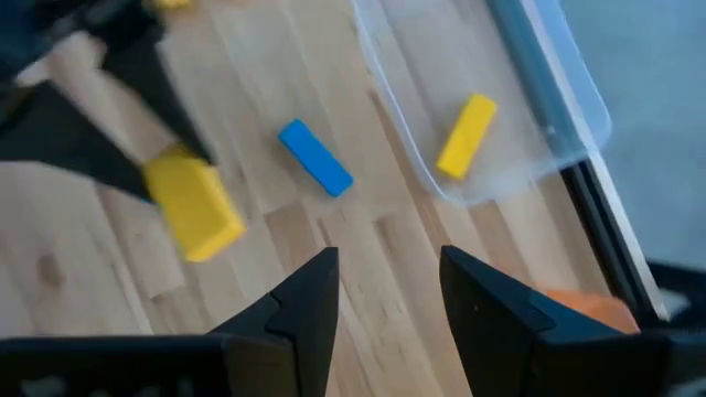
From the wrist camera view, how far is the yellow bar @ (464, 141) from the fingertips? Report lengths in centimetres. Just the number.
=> 23.5
